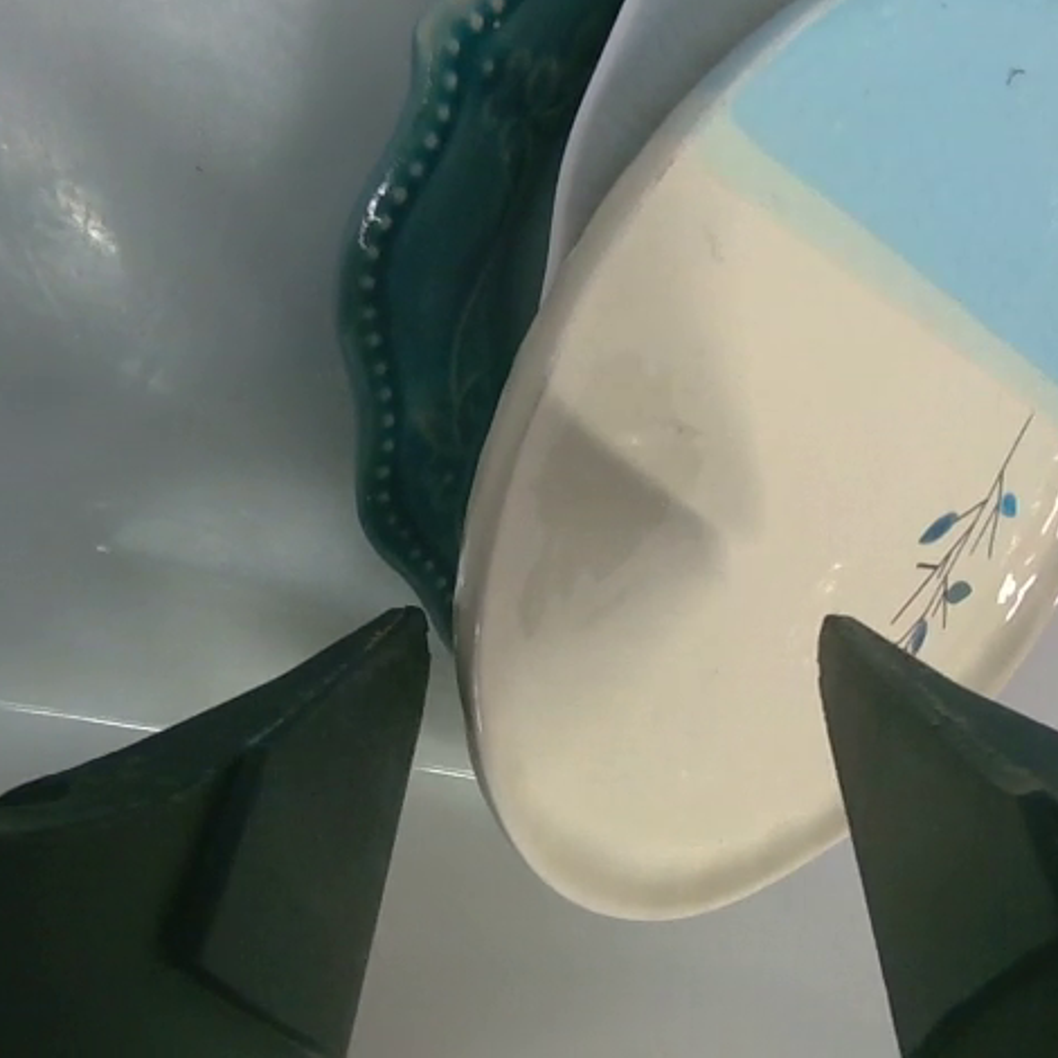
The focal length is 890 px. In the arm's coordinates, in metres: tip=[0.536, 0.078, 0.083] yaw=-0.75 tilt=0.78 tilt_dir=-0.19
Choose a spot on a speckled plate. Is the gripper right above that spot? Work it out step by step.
Speckled plate: at (444, 269)
Where the gripper would land: (615, 629)
Error right in the picture ≈ -0.009 m
Error up in the picture ≈ 0.056 m
Picture right, in the arm's axes = (cos(yaw), sin(yaw)) = (cos(-0.75), sin(-0.75)) = (0.732, -0.682)
Picture up, in the arm's axes = (-sin(yaw), cos(yaw)) = (0.682, 0.732)
Move = error right × picture right + error up × picture up = -0.009 × (0.732, -0.682) + 0.056 × (0.682, 0.732) = (0.032, 0.047) m
Target = tip + move = (0.536, 0.078) + (0.032, 0.047) = (0.568, 0.125) m
Length of the move = √(0.032² + 0.047²) = 0.057 m
Lined up (within 0.02 m)? 0.057 ≥ 0.02, so no
